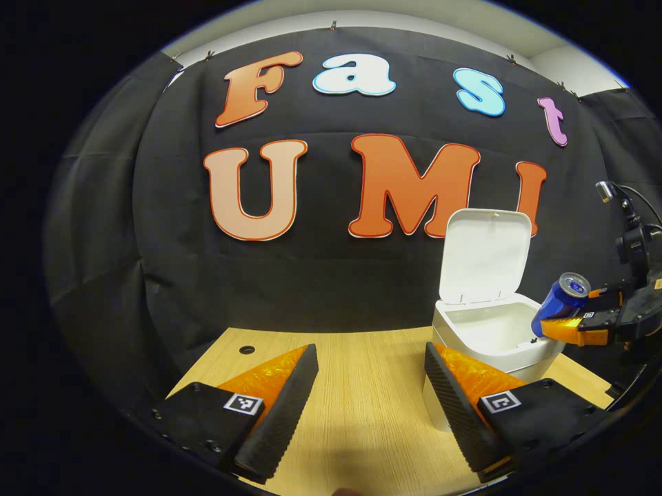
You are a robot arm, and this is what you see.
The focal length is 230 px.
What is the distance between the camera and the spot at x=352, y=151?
Looks like 21.2 inches.
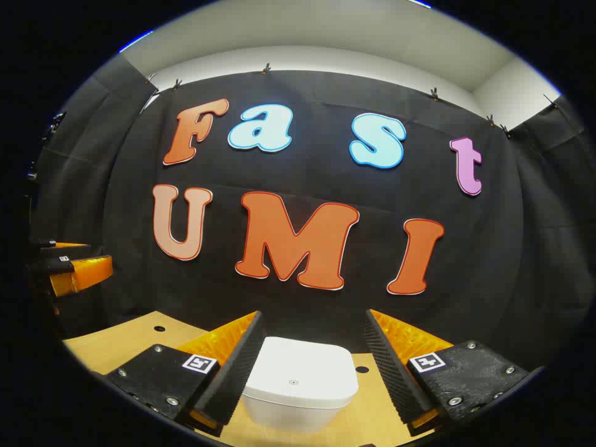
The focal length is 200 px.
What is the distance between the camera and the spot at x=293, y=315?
Looks like 22.3 inches.
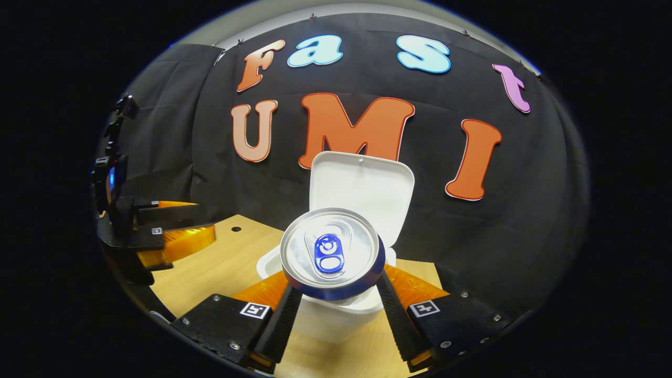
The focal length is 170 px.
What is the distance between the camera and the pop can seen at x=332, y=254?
Looks like 3.7 inches.
